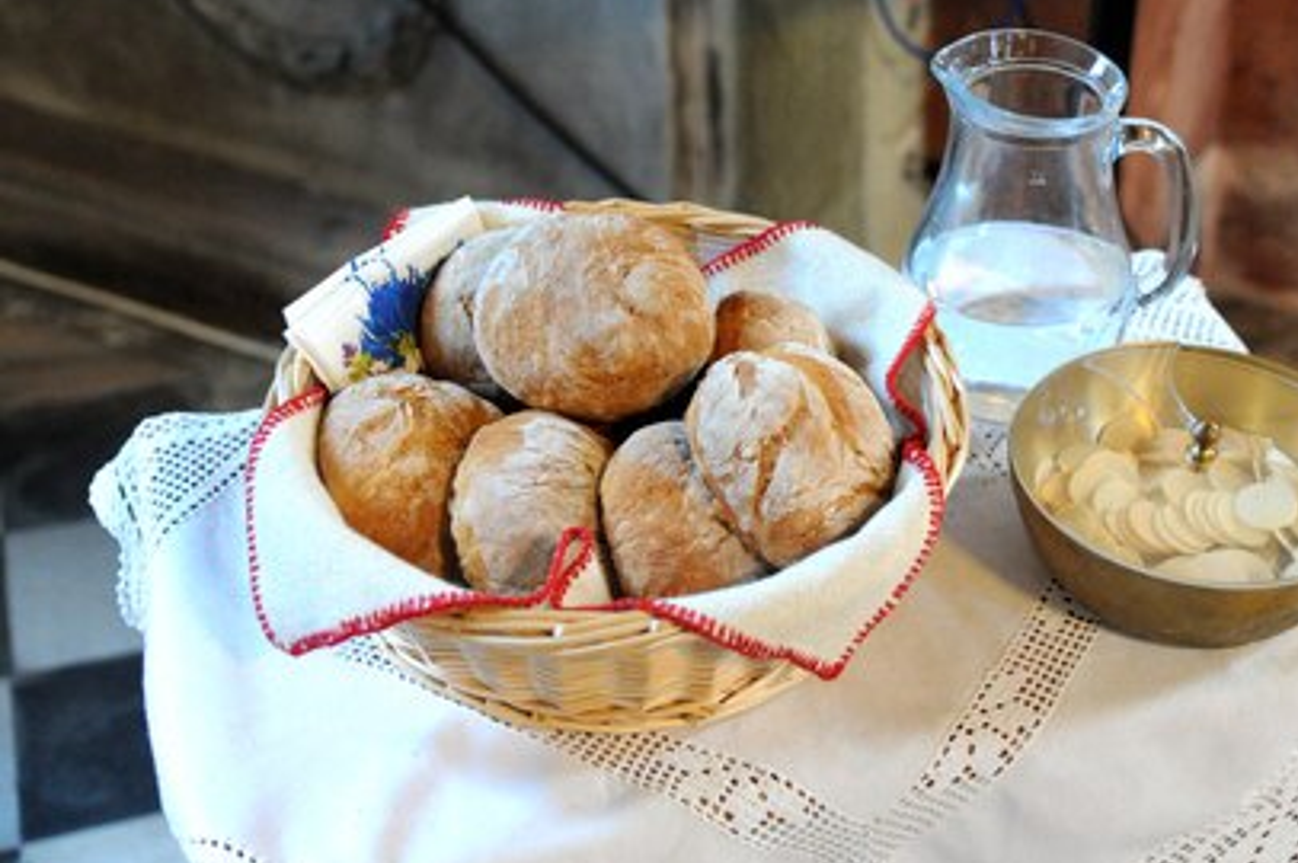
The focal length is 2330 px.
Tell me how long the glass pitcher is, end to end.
7.1 in

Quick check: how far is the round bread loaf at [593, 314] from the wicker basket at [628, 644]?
6.0 in

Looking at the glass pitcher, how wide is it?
4.9 in

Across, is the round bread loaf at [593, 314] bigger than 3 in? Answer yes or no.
Yes

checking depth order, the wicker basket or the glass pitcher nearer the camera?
The wicker basket

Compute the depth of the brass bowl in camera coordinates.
39.9 in

